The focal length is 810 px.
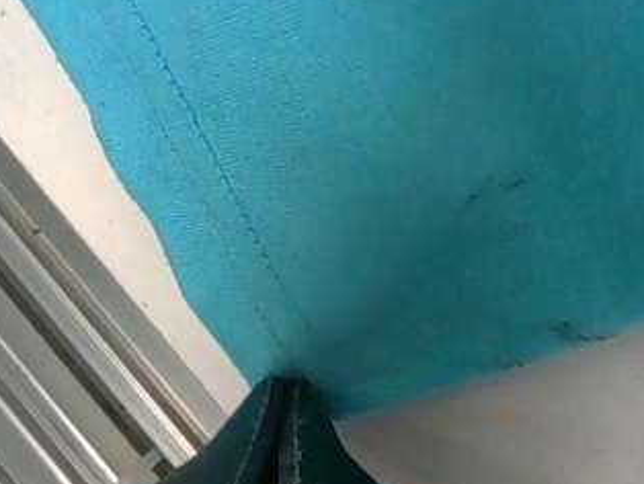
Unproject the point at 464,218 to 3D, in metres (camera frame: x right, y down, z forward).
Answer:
(0.021, -0.003, 0.119)

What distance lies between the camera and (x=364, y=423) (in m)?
0.14

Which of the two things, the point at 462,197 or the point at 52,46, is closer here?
the point at 462,197

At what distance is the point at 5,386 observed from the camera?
202 mm

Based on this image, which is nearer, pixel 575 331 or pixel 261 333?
pixel 575 331

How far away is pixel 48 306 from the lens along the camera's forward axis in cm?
18.6

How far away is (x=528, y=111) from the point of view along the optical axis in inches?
4.26

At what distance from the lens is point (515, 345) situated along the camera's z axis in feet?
0.40

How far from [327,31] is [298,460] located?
0.06 metres

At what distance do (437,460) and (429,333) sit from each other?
0.082 ft

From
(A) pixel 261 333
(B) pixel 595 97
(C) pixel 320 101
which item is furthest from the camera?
(A) pixel 261 333

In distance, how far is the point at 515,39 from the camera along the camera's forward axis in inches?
4.15

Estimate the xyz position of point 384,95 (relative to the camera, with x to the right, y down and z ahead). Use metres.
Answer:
(0.009, -0.021, 0.118)

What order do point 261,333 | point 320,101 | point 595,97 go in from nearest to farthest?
point 595,97
point 320,101
point 261,333

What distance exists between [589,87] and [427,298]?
0.04 m

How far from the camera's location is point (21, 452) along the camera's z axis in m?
0.21

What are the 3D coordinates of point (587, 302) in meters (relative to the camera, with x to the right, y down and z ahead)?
(0.038, 0.009, 0.114)

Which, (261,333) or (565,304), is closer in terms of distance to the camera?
(565,304)

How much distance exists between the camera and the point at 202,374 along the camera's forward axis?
16.0cm

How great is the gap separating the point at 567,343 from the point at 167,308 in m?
0.08

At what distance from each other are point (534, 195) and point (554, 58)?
0.74 inches

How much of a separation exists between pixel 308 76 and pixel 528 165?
0.04 meters

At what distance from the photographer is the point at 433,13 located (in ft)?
0.36
